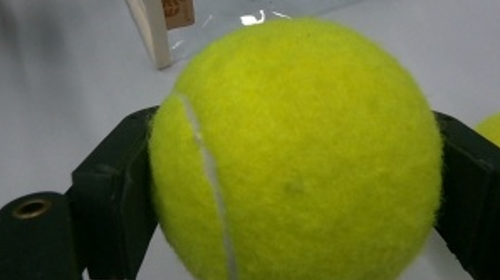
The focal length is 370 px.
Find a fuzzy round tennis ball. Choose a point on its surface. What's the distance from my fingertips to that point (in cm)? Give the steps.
Where the fingertips would meet: pixel (285, 129), depth ≈ 11.2 cm
Fuzzy round tennis ball: pixel (297, 145), depth ≈ 6.1 cm
Forward = object depth − fingertip depth = 6.1 − 11.2 = -5.1 cm
Right of the fingertips ≈ -0.2 cm
Down from the fingertips ≈ 0.0 cm
Distance = √(forward² + right² + down²) = √((-5.1)² + (-0.2)² + 0.0²) = 5.1 cm
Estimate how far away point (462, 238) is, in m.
0.077
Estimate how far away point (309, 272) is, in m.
0.062
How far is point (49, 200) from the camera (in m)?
0.065
